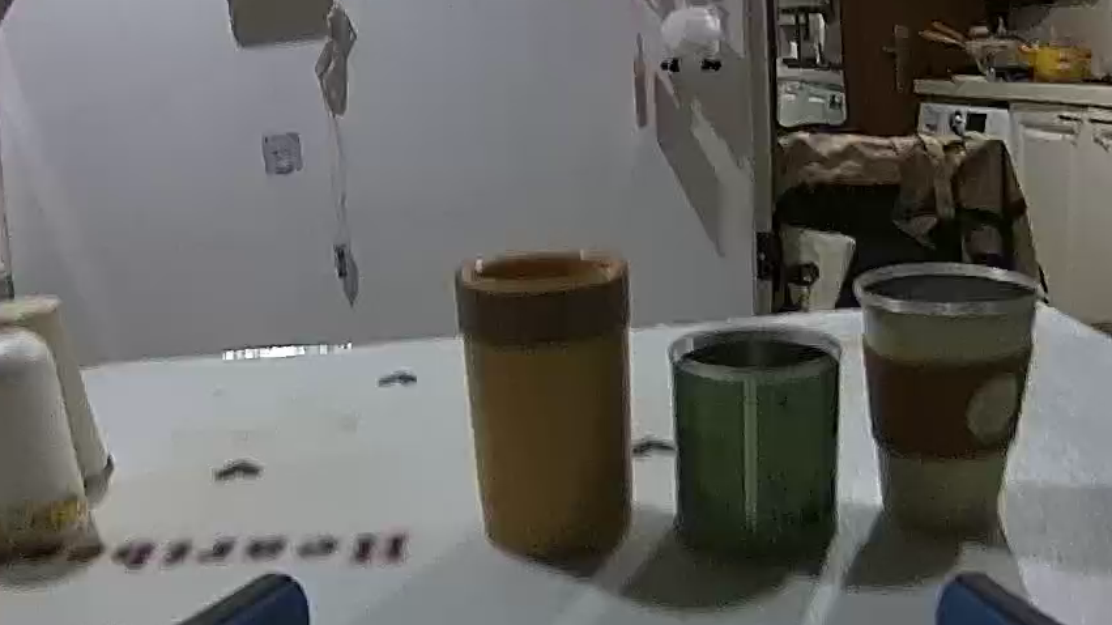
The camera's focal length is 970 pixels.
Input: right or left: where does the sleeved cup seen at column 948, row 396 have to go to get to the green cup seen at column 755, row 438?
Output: left
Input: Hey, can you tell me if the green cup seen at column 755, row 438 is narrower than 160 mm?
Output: yes
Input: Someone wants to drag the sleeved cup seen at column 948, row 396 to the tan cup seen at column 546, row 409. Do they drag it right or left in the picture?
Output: left
